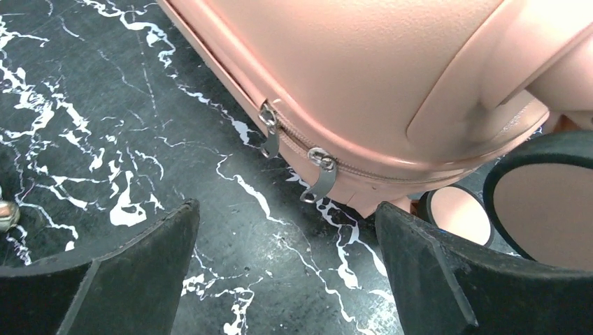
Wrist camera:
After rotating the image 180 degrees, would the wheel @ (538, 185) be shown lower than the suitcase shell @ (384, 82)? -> No
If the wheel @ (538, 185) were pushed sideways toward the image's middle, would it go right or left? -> Left
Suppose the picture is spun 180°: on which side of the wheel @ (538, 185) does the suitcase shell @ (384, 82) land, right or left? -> Right
